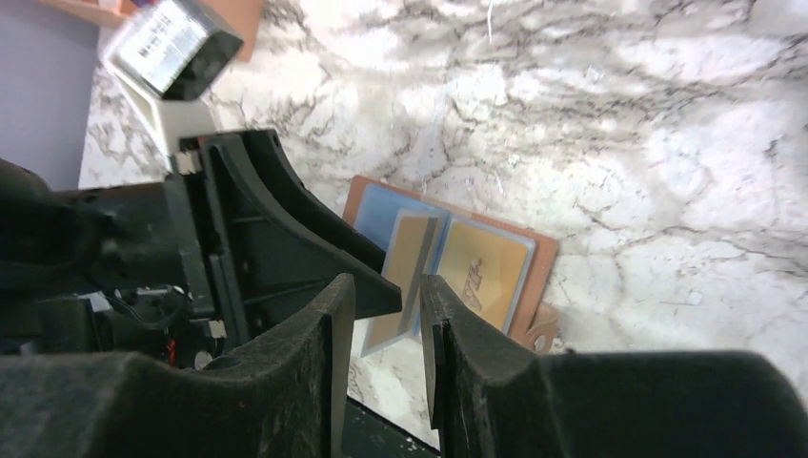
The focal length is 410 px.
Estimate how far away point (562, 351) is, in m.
0.258
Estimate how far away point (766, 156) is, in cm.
20.9
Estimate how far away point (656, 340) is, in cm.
23.3
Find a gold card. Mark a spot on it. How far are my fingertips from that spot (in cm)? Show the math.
Where the fingertips would meet: pixel (388, 283), depth ≈ 14.9 cm
Gold card: pixel (483, 258), depth ≈ 27.6 cm
Ahead = object depth - fingertip depth = 27.6 - 14.9 = 12.7 cm
Right of the fingertips ≈ 5.8 cm
Down from the fingertips ≈ -0.1 cm
Distance = √(ahead² + right² + down²) = √(12.7² + 5.8² + (-0.1)²) = 14.0 cm
